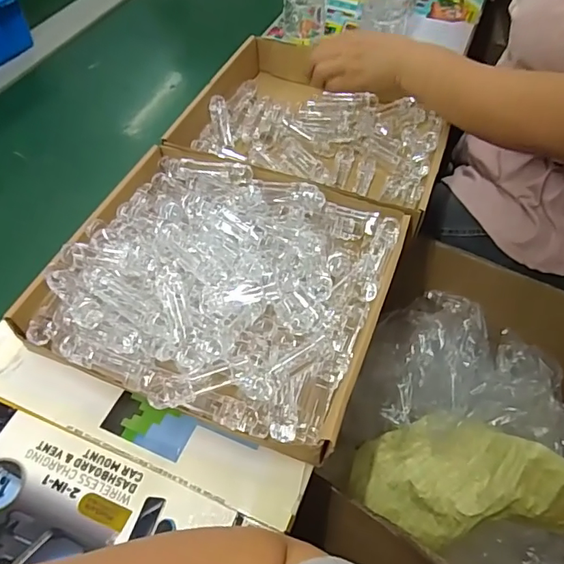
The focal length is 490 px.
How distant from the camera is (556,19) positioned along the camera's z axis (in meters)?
0.586

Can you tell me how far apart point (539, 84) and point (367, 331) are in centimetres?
36.0

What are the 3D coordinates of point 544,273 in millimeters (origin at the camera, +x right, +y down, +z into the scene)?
(396, -12, 739)

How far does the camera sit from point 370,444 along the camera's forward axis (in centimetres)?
62.7

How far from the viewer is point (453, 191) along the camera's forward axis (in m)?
0.772

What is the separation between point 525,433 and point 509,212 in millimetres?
320

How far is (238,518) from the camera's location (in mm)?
383

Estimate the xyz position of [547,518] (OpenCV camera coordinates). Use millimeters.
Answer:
(295, 263, 543)

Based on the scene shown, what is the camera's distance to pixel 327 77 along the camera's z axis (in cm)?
57.6

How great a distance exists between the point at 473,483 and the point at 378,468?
0.110m

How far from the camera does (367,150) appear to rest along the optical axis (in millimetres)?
635

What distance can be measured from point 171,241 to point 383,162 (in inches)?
12.18

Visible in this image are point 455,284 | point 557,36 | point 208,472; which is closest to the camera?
point 208,472

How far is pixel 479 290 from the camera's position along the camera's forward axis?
71.7cm

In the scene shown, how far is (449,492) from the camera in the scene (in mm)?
554

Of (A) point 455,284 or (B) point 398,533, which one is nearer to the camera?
(B) point 398,533

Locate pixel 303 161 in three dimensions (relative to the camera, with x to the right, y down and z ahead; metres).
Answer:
(0.028, -0.152, 0.619)

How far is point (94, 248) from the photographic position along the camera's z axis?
1.545 feet

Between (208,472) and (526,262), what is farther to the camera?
(526,262)

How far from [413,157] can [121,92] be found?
493 mm

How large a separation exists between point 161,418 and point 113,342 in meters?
0.081

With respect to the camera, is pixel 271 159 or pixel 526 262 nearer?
pixel 271 159

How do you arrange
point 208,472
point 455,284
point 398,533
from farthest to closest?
point 455,284 > point 398,533 > point 208,472
